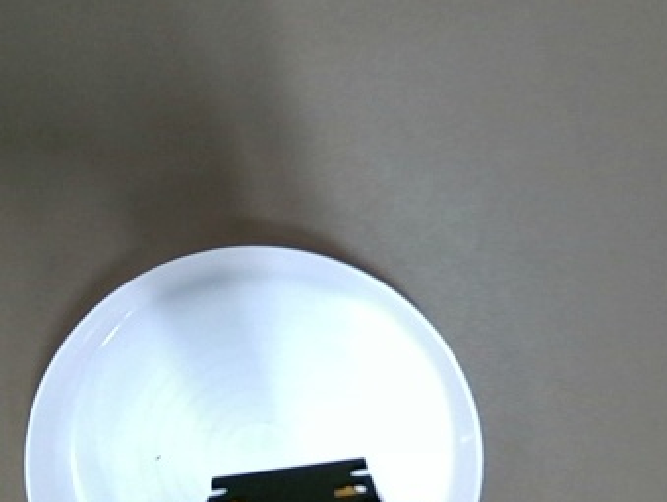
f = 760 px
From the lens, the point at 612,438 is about 0.33 m away.
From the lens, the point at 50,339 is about 0.31 m away.
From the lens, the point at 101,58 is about 0.30 m away.
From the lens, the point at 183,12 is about 0.30 m away.
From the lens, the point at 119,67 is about 0.30 m away.
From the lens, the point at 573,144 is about 0.31 m away.
